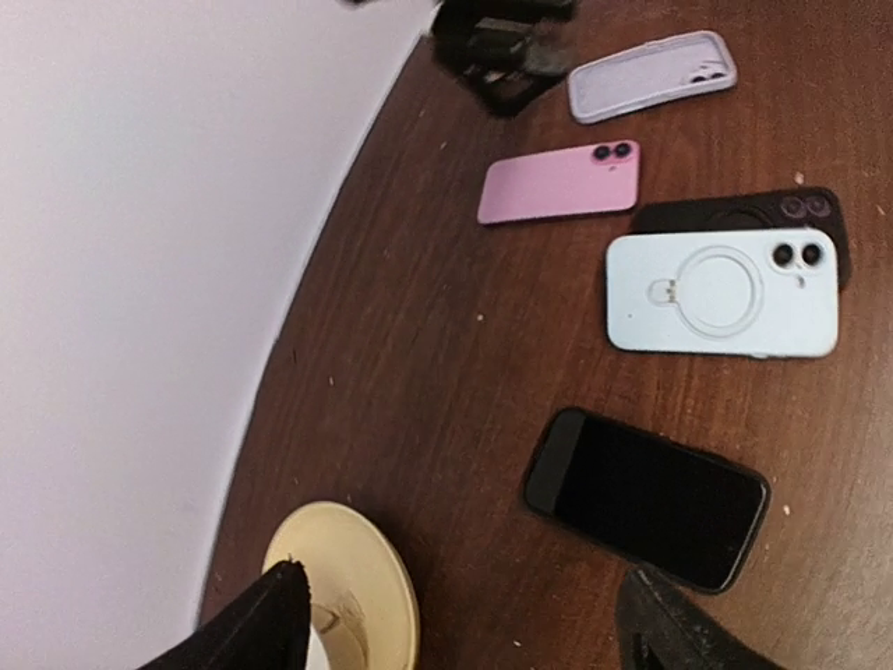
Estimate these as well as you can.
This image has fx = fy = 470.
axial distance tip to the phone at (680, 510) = 12cm
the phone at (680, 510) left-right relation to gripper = right
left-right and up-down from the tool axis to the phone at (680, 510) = 13cm right, 10cm down
